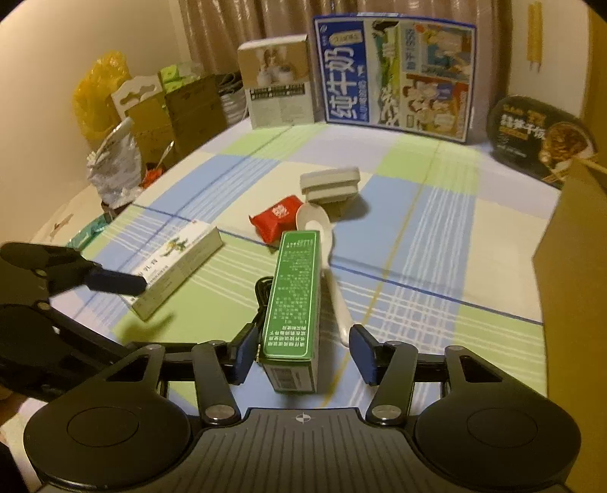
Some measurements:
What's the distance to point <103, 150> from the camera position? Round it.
83 cm.
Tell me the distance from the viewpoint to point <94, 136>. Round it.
108 cm.
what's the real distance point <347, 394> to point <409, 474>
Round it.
15 cm.
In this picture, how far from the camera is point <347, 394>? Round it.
18 cm.
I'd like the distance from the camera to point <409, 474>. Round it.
4 cm.
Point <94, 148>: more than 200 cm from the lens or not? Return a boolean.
False
